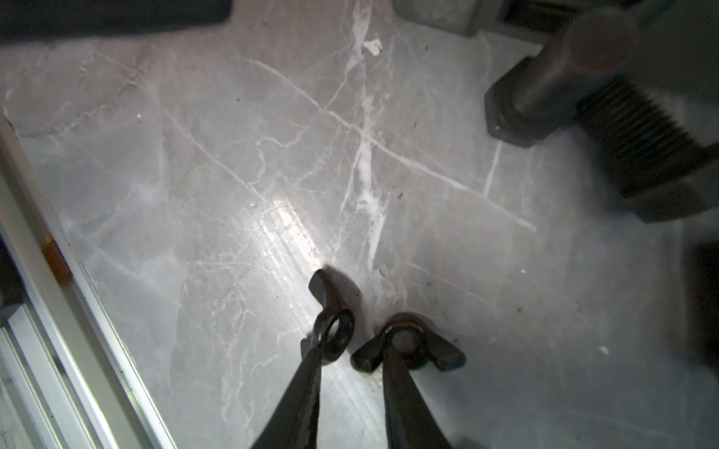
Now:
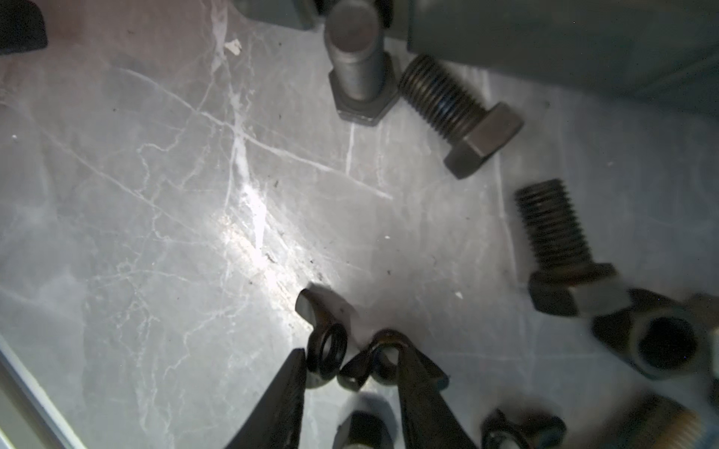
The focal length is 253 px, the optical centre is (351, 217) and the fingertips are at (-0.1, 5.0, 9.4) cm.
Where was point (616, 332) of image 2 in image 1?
out of view
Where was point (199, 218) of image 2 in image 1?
[311, 219]
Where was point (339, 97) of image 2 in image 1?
[501, 112]
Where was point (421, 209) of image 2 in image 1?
[571, 246]
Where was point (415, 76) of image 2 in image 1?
[609, 100]
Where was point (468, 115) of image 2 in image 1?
[683, 152]
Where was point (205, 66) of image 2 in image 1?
[339, 64]
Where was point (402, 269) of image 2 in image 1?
[536, 310]
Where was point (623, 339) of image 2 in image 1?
out of view
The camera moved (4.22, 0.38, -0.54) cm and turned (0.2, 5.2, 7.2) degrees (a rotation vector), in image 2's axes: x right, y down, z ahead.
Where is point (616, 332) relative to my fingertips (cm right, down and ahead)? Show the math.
Same point in image 1: out of view, so can't triangulate
Depth ≈ 8.7 cm
Right of the camera ≈ 9.2 cm
Down from the camera ≈ 3.7 cm
From the fingertips = (right, down, depth) - fingertips = (9.2, 3.7, 8.7) - (-0.1, 5.0, 9.4) = (9.3, -1.3, -0.7) cm
Between the fingers? no
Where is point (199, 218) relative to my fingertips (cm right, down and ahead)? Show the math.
Same point in image 1: (311, 219)
Lens distortion: small
Without the rotation = (311, 219) rotated by (-0.2, -5.2, -7.2) degrees = (288, 226)
Shift in x = 288 - 199 = 89 px
Pixels from centre = 288 - 351 = -63 px
Depth = (focal length × move right - pixels from centre × move ahead) / shift = (253 × 4.22 - (-63) × (-0.54)) / 89 = (1067.66 - 34.02) / 89 = 1033.64 / 89 = 11.6 cm
Right of the camera = (x - centre x) × depth / focal length = (199 - 351) × 11.6 / 253 = -7.0 cm
Down from the camera = (y - centre y) × depth / focal length = (218 - 217) × 11.6 / 253 = 0.0 cm
From the fingertips = (right, down, depth) - fingertips = (-7.0, 0.0, 11.6) - (-0.1, 5.0, 9.4) = (-6.9, -5.0, 2.2) cm
Between the fingers? no
